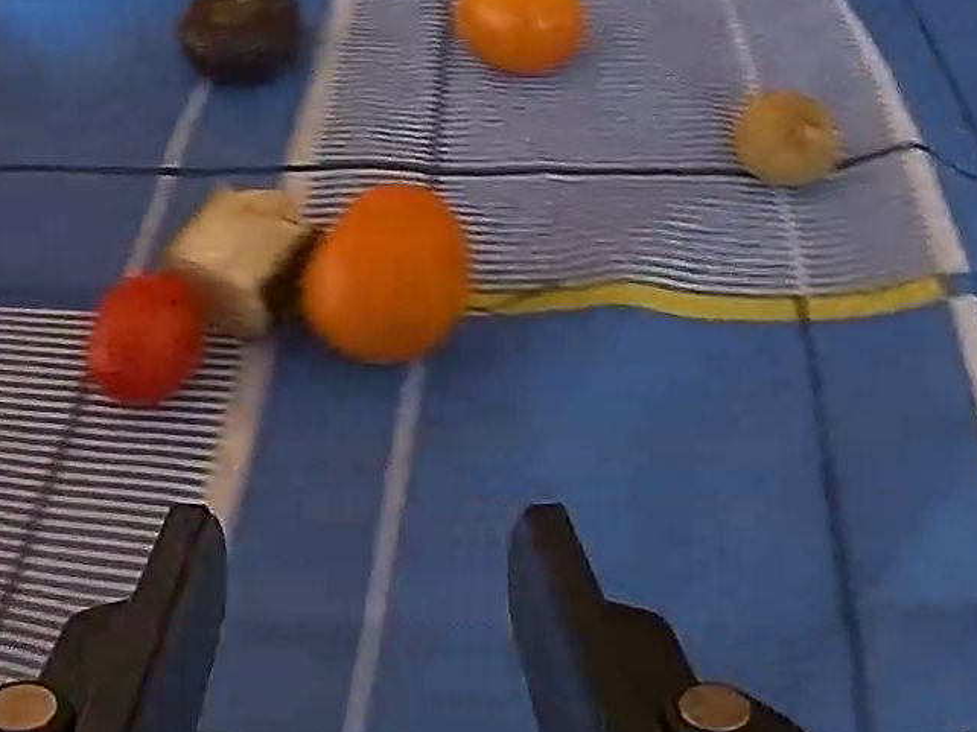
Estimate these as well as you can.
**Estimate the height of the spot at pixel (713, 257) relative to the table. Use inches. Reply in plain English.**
Its height is 0 inches.

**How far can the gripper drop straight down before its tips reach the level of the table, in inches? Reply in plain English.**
The drop is 2 inches.

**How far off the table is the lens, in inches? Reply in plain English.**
It's 7 inches up.

